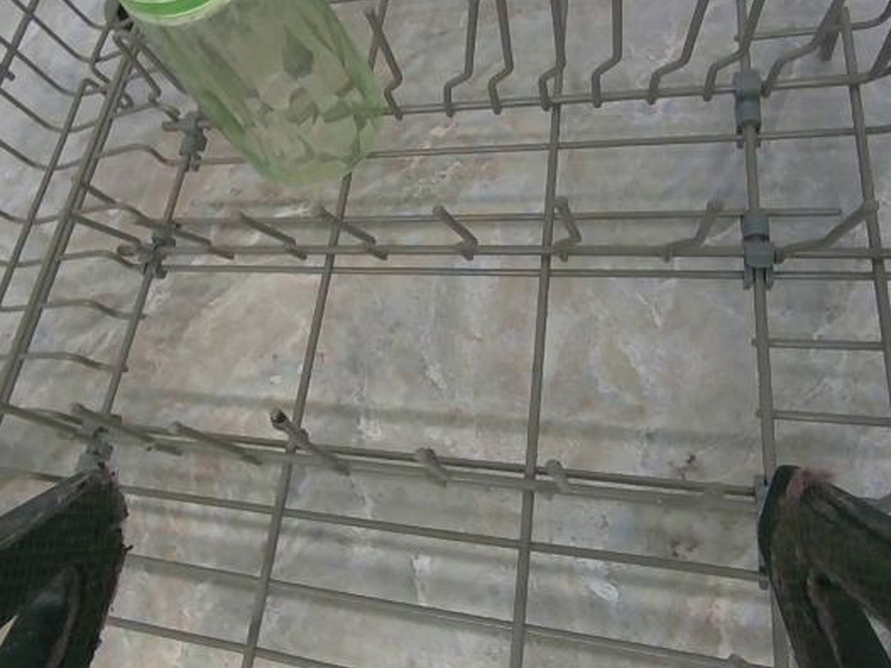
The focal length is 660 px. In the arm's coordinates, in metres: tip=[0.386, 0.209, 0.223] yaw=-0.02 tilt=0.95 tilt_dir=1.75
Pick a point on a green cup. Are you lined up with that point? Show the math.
Green cup: pixel (252, 27)
Going straight down, the gripper lands at: (575, 567)
Gap right in the picture ≈ -0.083 m
Gap up in the picture ≈ 0.173 m
Picture right, in the arm's axes = (cos(yaw), sin(yaw)) = (cos(-0.02), sin(-0.02)) = (1.000, -0.020)
Picture up, in the arm's axes = (-sin(yaw), cos(yaw)) = (0.020, 1.000)
Move = gap right * picture right + gap up * picture up = -0.083 * (1.000, -0.020) + 0.173 * (0.020, 1.000) = (-0.080, 0.175) m
New position = tip + move = (0.386, 0.209) + (-0.080, 0.175) = (0.306, 0.384) m
Distance to move = sqrt((-0.080)^2 + 0.175^2) = 0.192 m
Lined up (within 0.02 m)? 0.192 >= 0.02, so no
